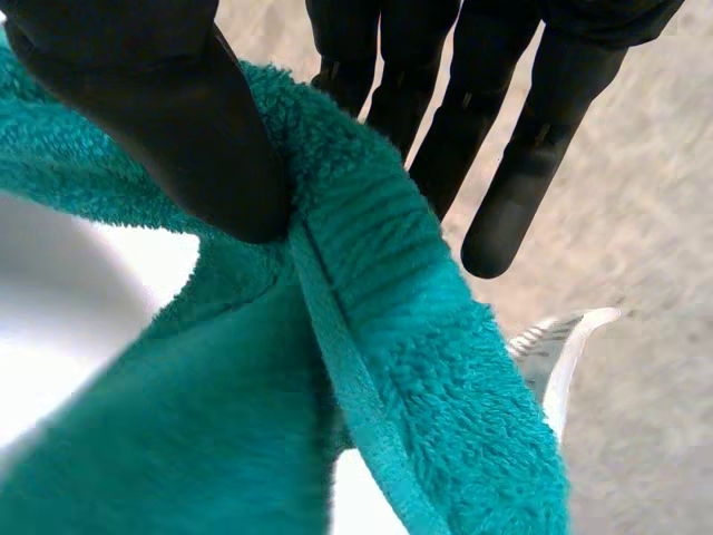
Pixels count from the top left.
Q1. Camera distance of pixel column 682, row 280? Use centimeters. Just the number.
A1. 53.1

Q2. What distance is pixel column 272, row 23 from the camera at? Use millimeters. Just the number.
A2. 615

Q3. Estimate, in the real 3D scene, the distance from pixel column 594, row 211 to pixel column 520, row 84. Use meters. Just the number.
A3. 0.181

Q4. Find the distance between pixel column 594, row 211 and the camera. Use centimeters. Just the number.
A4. 54.3

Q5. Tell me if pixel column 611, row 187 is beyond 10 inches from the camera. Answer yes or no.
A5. Yes.

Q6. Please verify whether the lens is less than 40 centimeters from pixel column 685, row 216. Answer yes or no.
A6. No.

